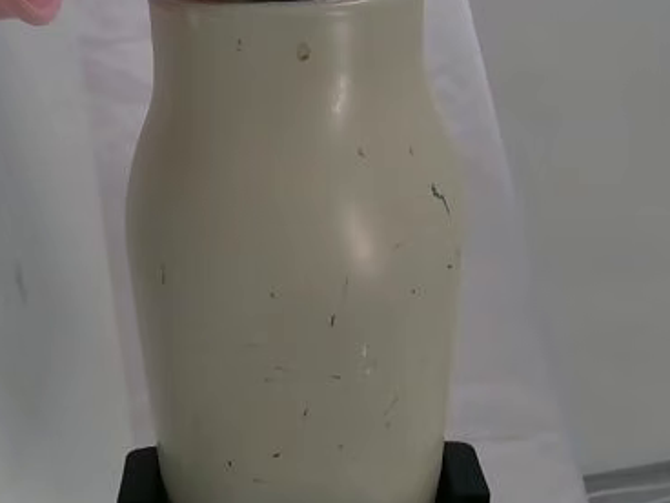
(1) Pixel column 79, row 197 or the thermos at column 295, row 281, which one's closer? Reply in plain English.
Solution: Looking at the thermos at column 295, row 281 and pixel column 79, row 197, what sits nearer the lens is the thermos at column 295, row 281.
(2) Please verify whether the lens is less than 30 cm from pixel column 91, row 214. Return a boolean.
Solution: False
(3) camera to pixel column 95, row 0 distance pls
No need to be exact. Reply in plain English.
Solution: The distance between the camera and pixel column 95, row 0 comes out to 56 cm.
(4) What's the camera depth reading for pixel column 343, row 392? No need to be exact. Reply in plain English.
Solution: Seen from the camera, pixel column 343, row 392 lies at a depth of 13 cm.
